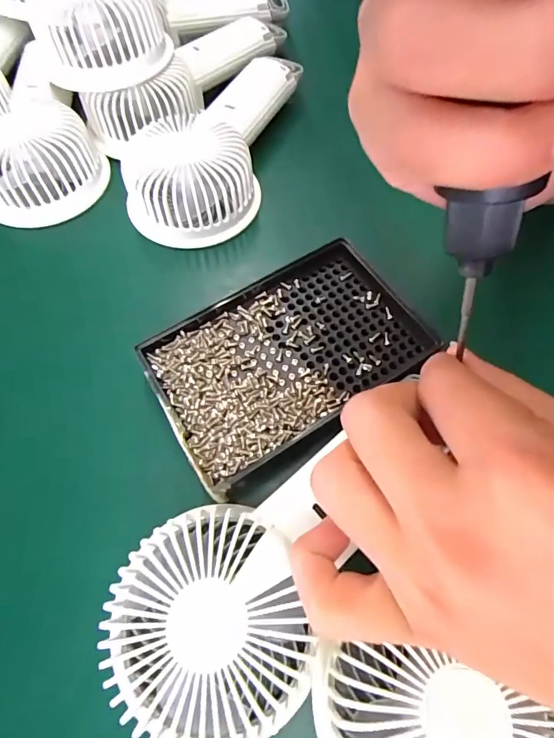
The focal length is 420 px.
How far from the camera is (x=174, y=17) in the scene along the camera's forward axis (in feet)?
1.143

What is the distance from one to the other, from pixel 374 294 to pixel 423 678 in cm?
17.7

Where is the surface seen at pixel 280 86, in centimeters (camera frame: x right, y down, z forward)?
(0.3, -21.1, 31.2)

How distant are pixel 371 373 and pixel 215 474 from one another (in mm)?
94

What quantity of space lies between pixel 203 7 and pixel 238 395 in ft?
1.167

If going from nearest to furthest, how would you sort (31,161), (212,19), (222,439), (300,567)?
(300,567)
(222,439)
(31,161)
(212,19)

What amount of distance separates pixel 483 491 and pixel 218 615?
103mm

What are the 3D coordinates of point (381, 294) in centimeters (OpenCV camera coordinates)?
(6.0, -4.2, 24.0)

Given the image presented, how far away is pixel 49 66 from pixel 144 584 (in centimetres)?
33.5

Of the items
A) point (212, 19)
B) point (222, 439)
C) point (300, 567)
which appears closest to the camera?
point (300, 567)

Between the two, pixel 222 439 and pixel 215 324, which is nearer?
pixel 222 439

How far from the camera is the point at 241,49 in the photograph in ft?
1.095

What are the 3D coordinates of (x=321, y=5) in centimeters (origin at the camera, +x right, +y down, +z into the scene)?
(4.3, -35.6, 40.8)

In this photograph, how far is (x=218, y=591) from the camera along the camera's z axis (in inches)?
6.04

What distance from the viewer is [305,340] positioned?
22.8cm

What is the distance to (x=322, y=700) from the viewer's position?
159 mm

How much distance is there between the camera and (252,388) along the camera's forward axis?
0.699 feet

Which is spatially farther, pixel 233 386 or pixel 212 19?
pixel 212 19

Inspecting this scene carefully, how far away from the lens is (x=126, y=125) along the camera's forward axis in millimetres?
295

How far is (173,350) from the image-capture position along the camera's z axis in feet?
0.734

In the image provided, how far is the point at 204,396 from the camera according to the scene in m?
0.209

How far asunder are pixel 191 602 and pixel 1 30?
0.453m

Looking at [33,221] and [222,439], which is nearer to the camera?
[222,439]
